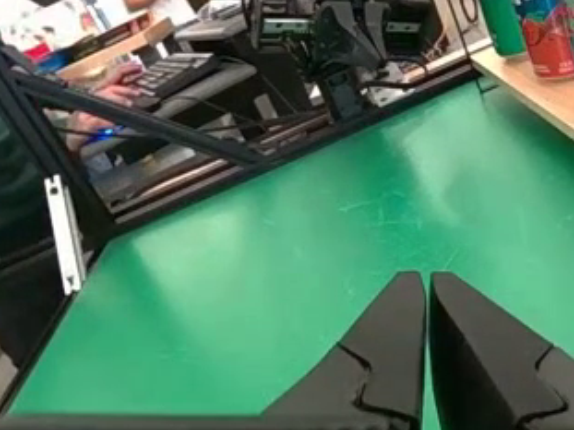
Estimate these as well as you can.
Would the spot at (237, 172) be more than 60 centimetres from the camera in this shot? (yes/no) Yes
I need to know which is nearer the camera, the spot at (573, 218) or the spot at (320, 15). spot at (573, 218)
I want to know how far the spot at (257, 285) is from the camera. [centimeters] A rough figure will do. Just the number. 54
